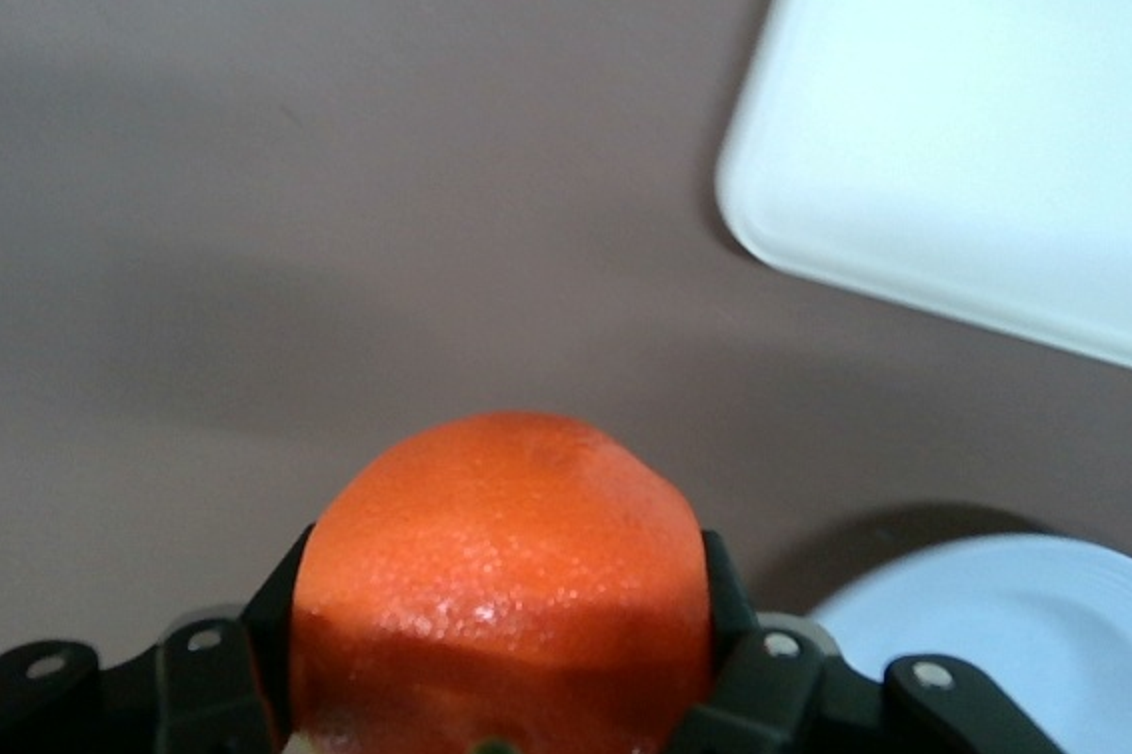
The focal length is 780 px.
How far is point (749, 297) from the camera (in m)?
0.32
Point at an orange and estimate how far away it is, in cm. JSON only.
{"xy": [497, 575], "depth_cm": 11.5}
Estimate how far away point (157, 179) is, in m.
0.30
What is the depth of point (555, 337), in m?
0.33
